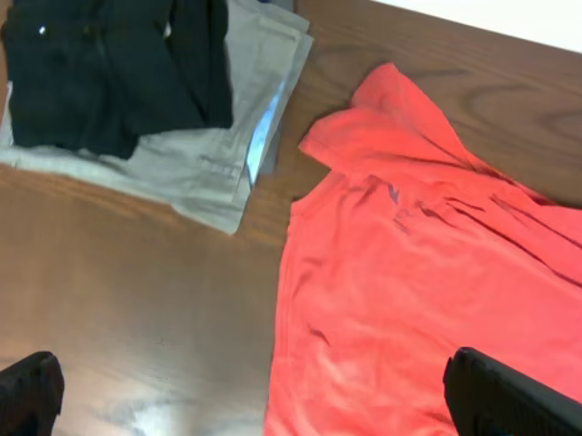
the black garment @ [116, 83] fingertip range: 36.9 cm
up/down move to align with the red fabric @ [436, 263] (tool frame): Down 18.0 cm
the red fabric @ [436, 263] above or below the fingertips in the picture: Above
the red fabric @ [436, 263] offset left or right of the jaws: Right 21.6 cm
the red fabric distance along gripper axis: 34.7 cm
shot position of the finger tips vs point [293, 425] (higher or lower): Higher
